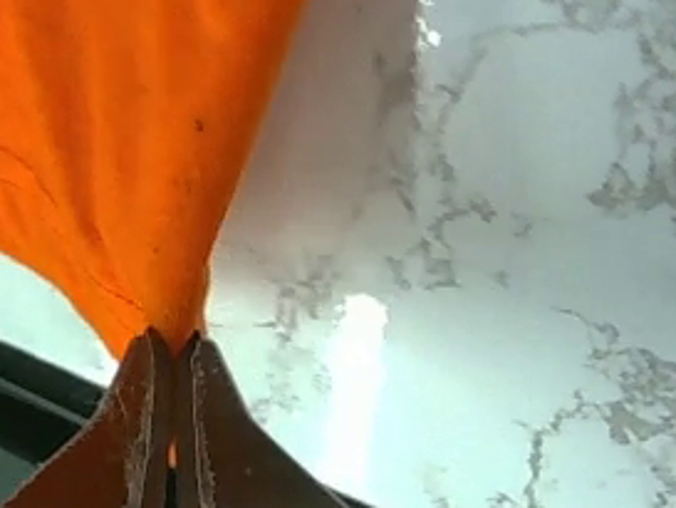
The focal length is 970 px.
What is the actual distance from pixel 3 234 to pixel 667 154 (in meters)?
0.13

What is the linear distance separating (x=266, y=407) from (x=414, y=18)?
9.1 centimetres

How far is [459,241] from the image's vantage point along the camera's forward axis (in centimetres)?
16.3

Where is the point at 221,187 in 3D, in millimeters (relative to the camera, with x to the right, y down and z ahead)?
(-18, -10, 148)

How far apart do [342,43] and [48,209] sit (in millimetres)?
71

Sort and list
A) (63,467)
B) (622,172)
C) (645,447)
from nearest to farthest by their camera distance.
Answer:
(63,467) < (622,172) < (645,447)

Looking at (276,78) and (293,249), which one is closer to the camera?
(276,78)

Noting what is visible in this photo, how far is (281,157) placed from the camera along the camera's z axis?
0.17 metres

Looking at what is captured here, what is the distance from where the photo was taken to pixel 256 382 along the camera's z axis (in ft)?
0.66

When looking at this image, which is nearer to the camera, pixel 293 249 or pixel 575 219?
pixel 575 219

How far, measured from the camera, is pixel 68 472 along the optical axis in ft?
0.30

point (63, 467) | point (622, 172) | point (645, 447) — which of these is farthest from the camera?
point (645, 447)

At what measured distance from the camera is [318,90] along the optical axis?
0.16 m

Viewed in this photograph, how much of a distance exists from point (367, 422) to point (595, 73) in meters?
0.08

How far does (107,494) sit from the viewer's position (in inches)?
3.34

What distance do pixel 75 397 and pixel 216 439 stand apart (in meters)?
0.15

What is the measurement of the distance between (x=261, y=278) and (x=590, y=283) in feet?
0.20

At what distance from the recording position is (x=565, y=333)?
16.3 centimetres

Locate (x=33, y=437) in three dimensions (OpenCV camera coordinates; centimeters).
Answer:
(-8.1, 4.9, 25.2)

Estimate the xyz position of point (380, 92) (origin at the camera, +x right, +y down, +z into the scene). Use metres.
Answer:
(0.006, -0.026, 0.156)

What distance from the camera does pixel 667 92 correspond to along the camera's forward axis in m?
0.14

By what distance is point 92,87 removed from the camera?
16.4cm
